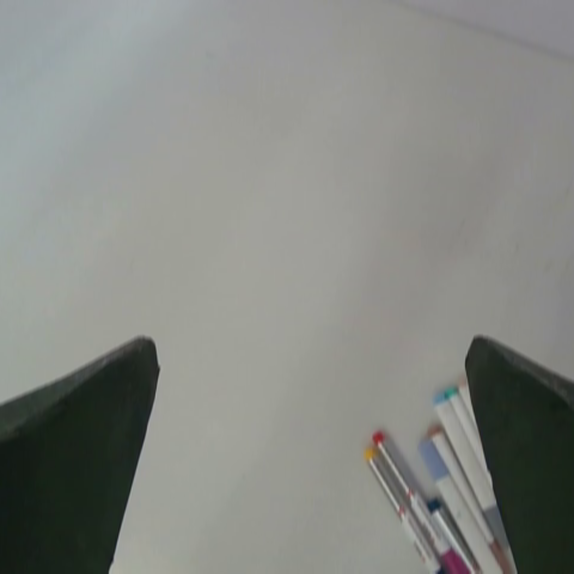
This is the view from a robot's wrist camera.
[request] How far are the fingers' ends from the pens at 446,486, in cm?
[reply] 30.4
